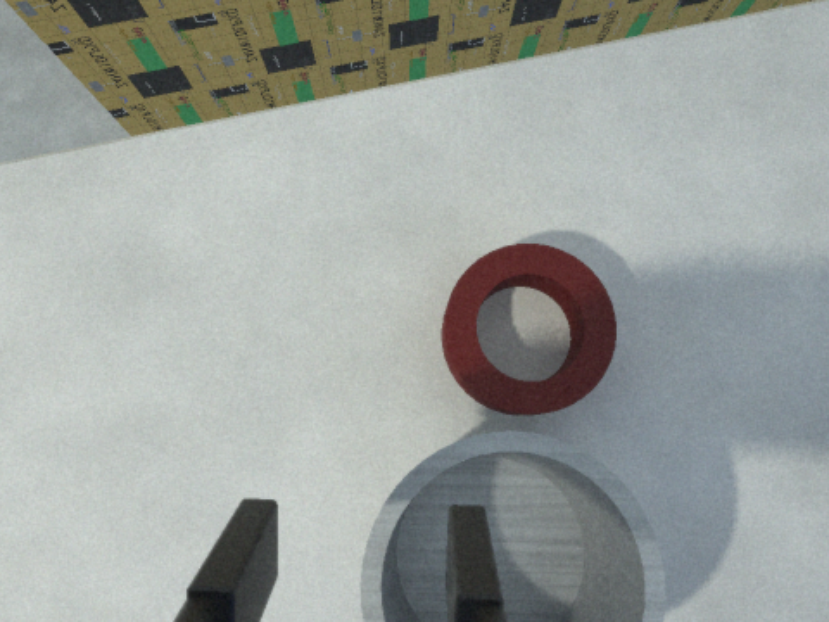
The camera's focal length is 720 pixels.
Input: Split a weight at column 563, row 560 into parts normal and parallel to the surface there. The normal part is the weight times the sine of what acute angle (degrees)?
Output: 90°
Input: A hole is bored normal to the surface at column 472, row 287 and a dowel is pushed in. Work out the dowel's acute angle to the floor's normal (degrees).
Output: 0°
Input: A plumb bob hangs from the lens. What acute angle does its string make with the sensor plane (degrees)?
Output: 80°
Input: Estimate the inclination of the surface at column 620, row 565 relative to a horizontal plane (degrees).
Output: 87°
